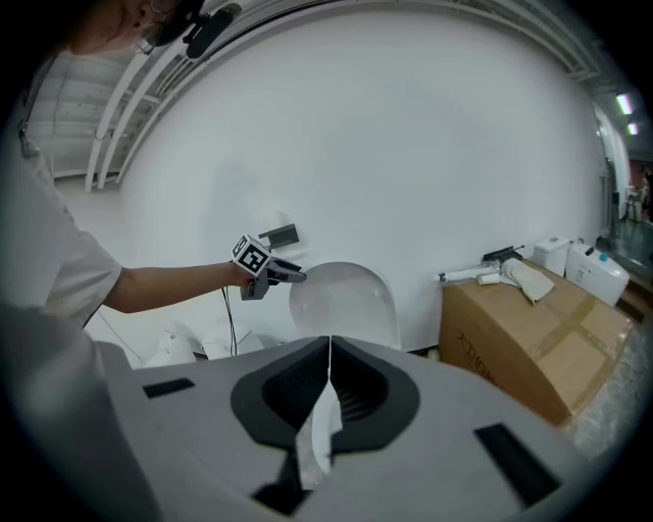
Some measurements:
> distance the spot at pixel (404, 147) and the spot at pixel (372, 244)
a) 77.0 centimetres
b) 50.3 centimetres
b
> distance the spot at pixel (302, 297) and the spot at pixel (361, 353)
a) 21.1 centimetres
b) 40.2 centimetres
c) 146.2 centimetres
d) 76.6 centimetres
b
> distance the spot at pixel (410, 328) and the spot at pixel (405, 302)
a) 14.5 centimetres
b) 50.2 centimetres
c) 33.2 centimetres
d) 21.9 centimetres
d
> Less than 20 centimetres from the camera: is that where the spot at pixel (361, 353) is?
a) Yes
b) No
a
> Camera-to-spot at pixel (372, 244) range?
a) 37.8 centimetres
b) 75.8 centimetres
b
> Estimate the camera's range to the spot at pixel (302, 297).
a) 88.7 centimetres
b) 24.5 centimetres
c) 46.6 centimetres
c
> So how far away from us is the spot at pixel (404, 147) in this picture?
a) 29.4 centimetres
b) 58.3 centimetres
b
